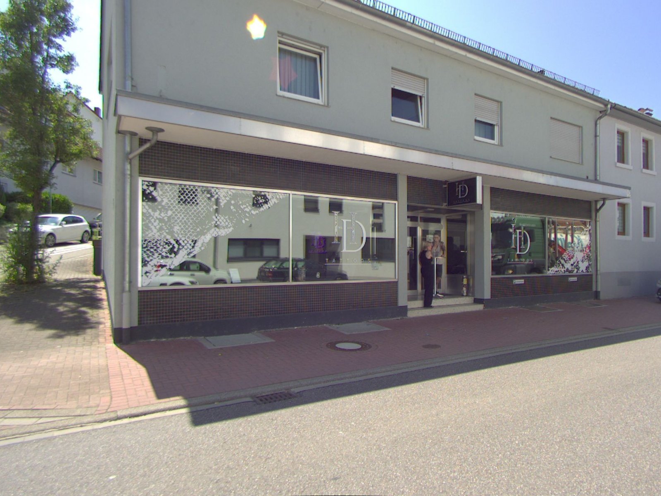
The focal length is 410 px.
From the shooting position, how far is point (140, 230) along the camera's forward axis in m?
7.00

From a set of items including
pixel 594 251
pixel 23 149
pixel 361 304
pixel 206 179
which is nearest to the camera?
pixel 206 179

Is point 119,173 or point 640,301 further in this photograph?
point 640,301

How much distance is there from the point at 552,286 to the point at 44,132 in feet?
51.4

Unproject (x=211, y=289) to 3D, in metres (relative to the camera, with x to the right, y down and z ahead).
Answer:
(-2.21, 0.74, 7.64)

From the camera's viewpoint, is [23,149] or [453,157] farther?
[23,149]

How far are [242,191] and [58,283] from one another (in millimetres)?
5846

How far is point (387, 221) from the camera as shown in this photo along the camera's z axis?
1002cm

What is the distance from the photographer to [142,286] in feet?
23.0

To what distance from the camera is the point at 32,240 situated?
10.3 meters

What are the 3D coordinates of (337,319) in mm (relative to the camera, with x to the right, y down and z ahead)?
(164, 1516, 8976)

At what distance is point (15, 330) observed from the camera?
22.5ft

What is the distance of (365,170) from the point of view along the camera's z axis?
372 inches

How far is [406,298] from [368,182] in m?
3.08

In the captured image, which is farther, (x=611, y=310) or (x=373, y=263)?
(x=611, y=310)

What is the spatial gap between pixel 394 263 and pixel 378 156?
265cm

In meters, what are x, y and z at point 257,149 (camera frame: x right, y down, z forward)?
(-1.41, -1.83, 7.93)

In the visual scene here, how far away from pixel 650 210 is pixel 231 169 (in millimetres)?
17746

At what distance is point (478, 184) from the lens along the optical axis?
1137cm

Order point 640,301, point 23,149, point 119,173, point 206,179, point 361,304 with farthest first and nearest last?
point 640,301, point 23,149, point 361,304, point 206,179, point 119,173

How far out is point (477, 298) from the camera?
1147 cm

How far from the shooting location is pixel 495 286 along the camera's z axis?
11.8m

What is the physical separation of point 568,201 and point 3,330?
51.0ft
